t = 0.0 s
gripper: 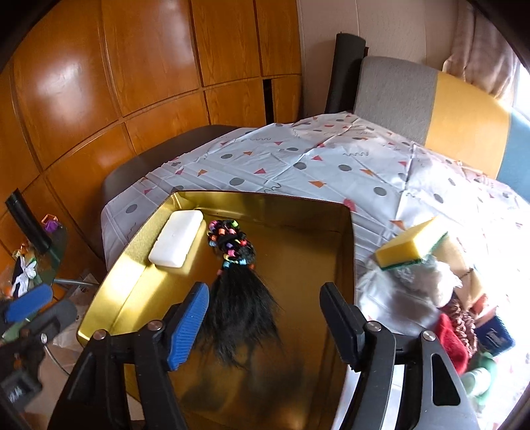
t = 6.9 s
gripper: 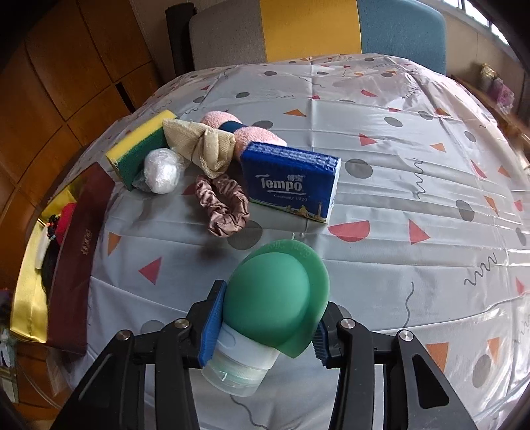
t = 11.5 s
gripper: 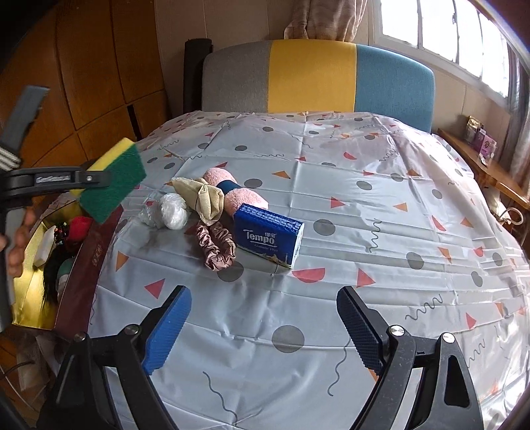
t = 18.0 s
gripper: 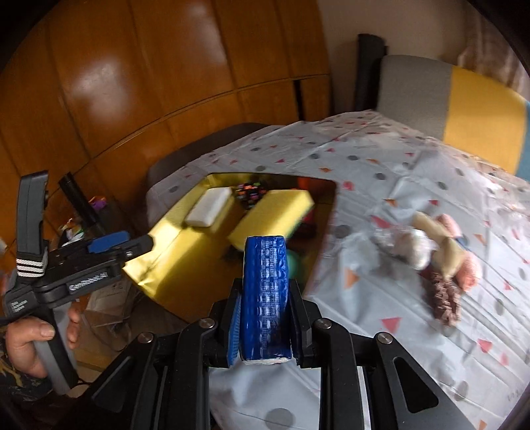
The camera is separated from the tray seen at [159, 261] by 331 mm.
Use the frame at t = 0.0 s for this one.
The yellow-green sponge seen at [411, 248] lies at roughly 174 mm from the camera.
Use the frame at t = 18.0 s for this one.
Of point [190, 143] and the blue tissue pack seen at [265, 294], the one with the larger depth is point [190, 143].
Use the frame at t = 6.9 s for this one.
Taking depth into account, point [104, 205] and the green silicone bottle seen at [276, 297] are 287 mm apart.
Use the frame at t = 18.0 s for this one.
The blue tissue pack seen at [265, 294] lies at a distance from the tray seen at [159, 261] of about 299 mm.
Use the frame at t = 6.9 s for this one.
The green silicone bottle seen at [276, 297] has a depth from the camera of 88 mm.
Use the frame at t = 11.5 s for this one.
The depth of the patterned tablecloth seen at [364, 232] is 257 mm.
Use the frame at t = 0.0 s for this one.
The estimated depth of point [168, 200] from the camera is 302 mm.
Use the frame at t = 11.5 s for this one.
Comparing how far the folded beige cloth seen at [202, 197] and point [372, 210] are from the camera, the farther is point [372, 210].
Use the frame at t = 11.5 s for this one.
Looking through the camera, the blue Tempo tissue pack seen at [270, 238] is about 208 mm away.
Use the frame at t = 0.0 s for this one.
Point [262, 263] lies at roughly 257 mm from the camera.
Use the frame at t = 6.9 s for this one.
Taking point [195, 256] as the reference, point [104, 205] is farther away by 67 mm.
